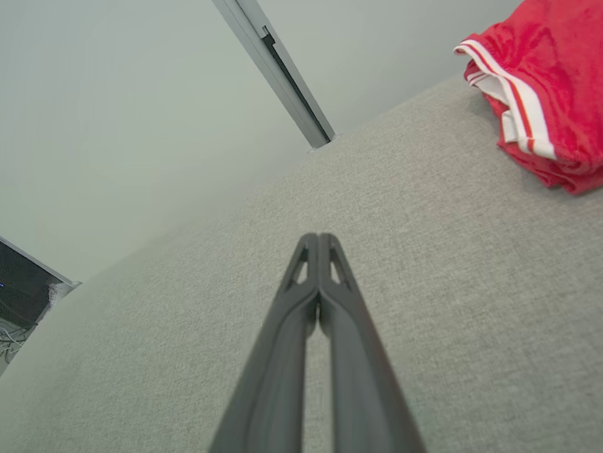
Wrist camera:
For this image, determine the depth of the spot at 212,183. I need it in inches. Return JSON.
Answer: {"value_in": 32.4}
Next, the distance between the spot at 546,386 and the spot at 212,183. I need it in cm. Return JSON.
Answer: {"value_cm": 79.4}
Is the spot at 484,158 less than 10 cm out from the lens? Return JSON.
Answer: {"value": false}
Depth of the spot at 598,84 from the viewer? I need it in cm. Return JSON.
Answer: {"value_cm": 15.5}
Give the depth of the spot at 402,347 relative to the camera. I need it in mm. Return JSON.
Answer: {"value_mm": 170}
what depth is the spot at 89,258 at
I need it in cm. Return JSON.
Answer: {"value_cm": 105.4}
